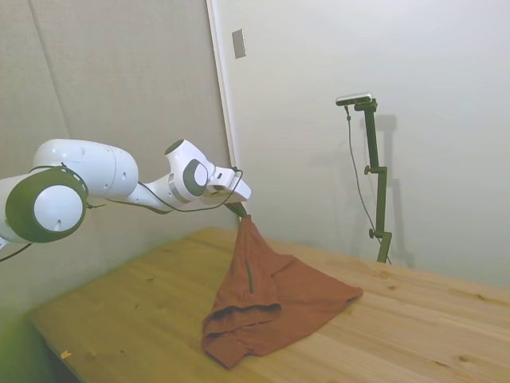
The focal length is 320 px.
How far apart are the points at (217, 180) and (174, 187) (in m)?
0.141
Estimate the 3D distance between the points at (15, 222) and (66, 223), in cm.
6.2
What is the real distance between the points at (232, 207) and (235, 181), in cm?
14.2
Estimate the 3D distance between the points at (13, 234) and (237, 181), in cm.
56.4
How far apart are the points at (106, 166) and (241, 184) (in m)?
0.422
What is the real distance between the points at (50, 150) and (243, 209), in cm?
61.8
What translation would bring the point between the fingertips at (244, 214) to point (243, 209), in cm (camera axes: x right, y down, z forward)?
-0.2, -1.7, -2.0
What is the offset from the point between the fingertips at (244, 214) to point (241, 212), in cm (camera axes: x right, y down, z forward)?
-1.0, -0.7, -2.8
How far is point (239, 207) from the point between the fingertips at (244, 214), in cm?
4.9
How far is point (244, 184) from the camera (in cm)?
94.3
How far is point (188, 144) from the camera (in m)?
0.880
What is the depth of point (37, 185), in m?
0.450
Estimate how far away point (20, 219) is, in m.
0.438
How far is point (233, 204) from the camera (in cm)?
102.1
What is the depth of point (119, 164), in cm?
61.4
